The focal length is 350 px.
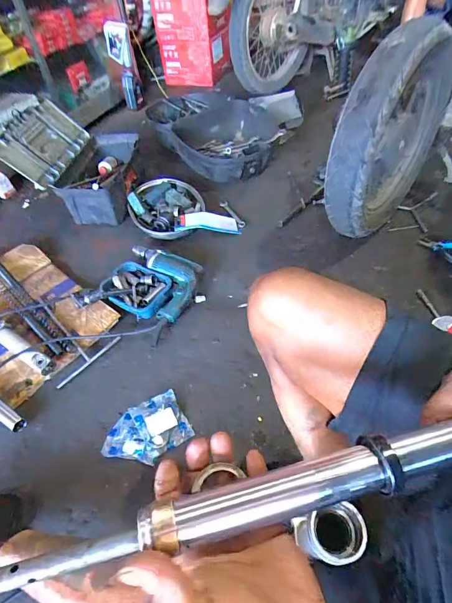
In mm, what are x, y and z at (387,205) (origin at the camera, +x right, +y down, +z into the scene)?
(501, -298, 1076)

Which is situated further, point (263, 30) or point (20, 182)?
point (263, 30)

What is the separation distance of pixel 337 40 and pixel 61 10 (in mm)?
1142

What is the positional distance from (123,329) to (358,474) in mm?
737

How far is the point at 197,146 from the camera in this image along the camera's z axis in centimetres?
138.7

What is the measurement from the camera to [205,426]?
73.5 centimetres

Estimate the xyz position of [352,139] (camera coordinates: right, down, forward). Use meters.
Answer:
(0.271, -0.349, 0.747)

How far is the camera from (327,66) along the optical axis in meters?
1.684

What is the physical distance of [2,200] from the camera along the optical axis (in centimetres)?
127.5

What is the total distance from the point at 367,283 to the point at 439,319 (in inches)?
8.00

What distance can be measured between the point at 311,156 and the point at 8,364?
128.5 centimetres

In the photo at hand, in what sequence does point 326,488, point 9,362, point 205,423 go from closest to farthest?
point 326,488, point 205,423, point 9,362

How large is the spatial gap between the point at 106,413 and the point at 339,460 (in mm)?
629

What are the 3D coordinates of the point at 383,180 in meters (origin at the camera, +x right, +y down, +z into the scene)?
(0.447, -0.344, 0.987)

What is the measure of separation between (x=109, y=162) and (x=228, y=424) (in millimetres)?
1010

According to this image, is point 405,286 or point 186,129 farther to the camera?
point 186,129

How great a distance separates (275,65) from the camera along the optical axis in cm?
154.6

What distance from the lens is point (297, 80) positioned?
168.0 centimetres

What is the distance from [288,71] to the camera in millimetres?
1618

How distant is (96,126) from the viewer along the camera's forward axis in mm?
1432

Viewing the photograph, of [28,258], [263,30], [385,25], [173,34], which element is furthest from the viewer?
[385,25]

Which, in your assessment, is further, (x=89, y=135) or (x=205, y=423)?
(x=89, y=135)

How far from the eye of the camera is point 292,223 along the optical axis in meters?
1.118
